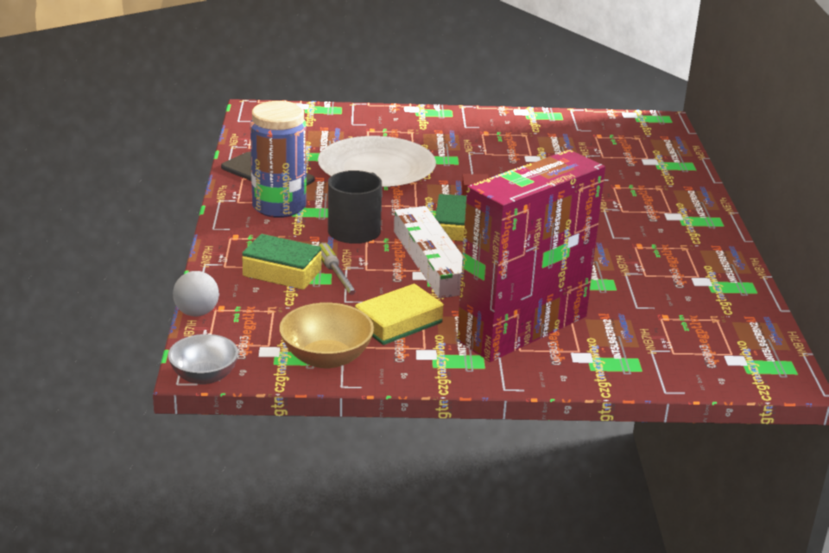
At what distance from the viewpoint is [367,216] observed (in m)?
1.777

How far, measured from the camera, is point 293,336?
154.9 centimetres

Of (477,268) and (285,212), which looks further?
(285,212)

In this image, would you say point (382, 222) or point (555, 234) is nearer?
point (555, 234)

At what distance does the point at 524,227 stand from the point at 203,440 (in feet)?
4.128

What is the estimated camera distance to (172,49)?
442.0 cm

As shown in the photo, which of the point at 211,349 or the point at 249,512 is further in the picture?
the point at 249,512

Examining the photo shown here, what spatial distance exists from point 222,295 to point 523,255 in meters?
0.410

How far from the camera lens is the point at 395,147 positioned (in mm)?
2051

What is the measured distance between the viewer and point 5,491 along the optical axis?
239.5 centimetres

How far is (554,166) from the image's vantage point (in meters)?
1.535

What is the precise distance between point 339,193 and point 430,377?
1.171 feet

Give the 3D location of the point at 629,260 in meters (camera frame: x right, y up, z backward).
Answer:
(0.300, 0.022, -1.783)

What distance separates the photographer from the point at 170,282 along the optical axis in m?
3.070

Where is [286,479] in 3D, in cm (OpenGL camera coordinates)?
(-24.6, -38.9, -245.7)

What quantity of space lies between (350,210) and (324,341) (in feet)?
0.866

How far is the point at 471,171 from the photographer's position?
2012 millimetres
